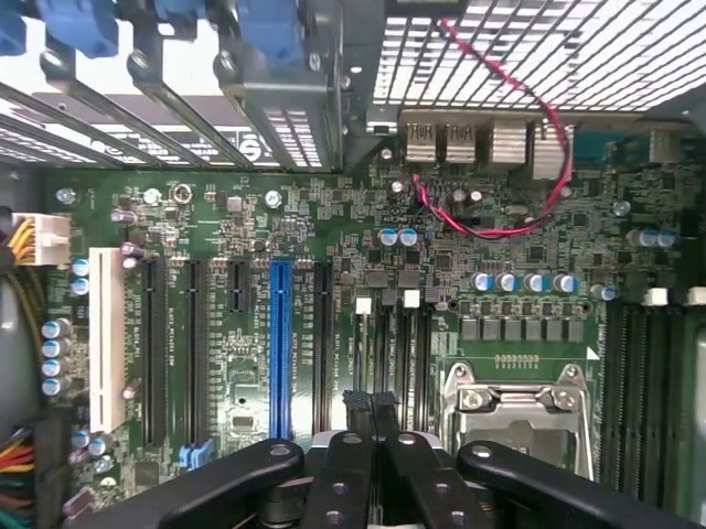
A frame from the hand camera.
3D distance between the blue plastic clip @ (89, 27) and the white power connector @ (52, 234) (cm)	14
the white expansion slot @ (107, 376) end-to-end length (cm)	8
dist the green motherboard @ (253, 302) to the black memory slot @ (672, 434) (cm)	22
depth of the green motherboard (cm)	21
